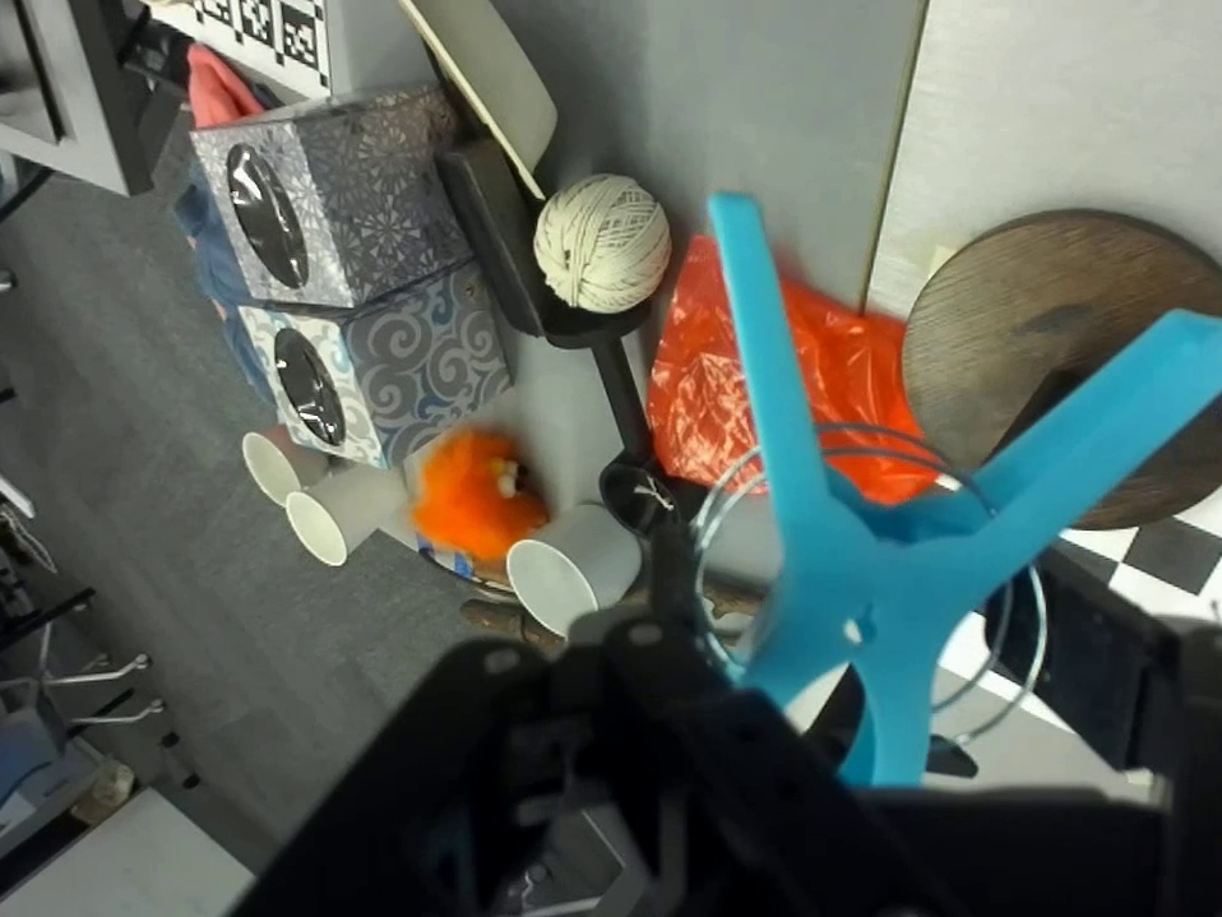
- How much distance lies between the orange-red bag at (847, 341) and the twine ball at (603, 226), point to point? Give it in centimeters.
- 15.4 cm
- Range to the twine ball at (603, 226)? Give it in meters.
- 0.534 m
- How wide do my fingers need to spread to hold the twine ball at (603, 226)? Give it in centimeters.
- 7.9 cm
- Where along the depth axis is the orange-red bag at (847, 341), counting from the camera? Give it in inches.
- 21.2 in
